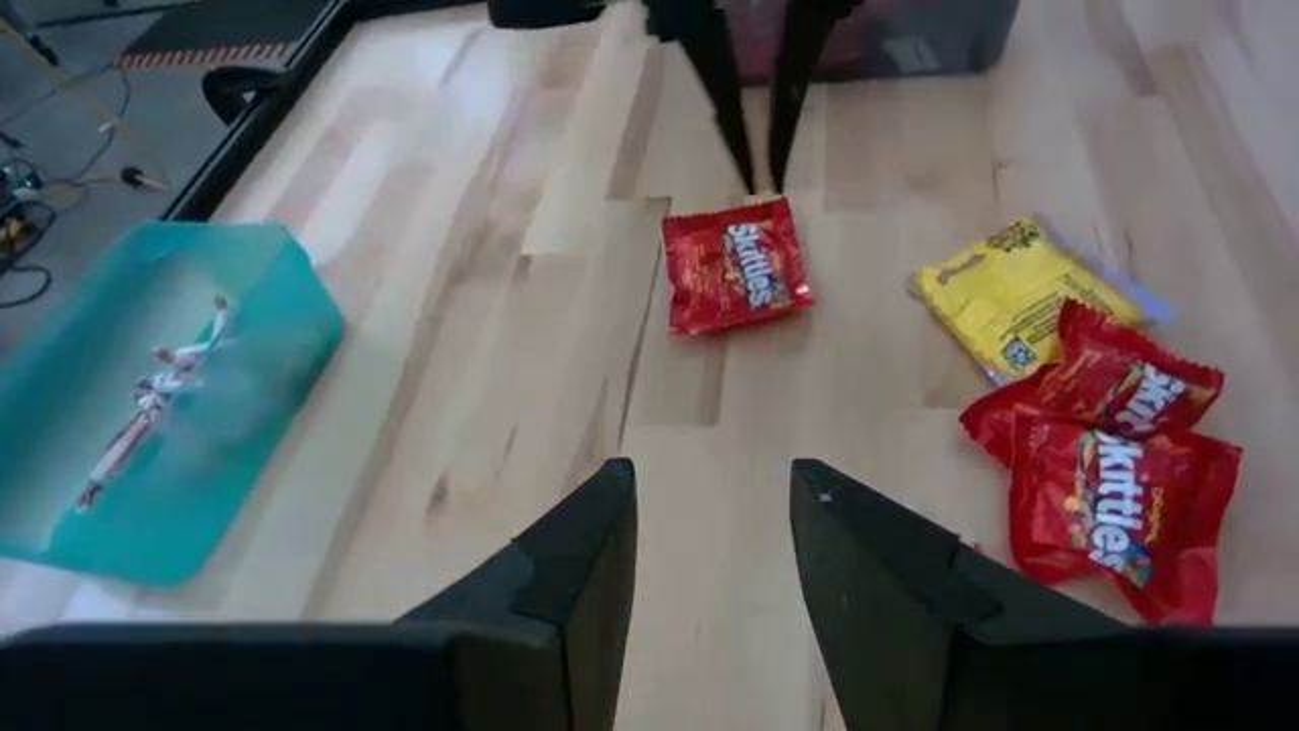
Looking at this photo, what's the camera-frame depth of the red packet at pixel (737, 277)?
12.9 inches
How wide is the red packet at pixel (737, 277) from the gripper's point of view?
2.6 inches
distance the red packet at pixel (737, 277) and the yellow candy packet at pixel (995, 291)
4.6 inches
